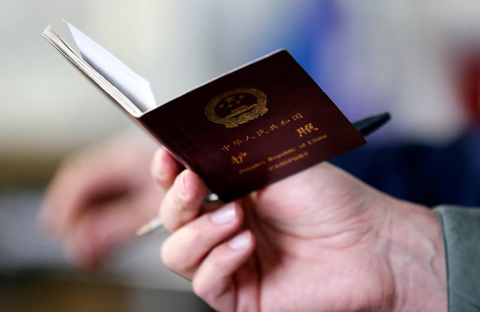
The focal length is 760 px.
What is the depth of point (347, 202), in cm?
50.4
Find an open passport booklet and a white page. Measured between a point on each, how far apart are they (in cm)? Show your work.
Open passport booklet: pixel (230, 116), depth ≈ 38.4 cm
White page: pixel (115, 71), depth ≈ 40.6 cm
Difference in the image plane ≈ 6.6 cm
Depth difference = 40.6 − 38.4 = 2.2 cm
Distance = √(difference in the image plane² + depth difference²) = √(6.6² + 2.2²) = 7.0 cm
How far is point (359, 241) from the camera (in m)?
0.509
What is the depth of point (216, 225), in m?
0.467
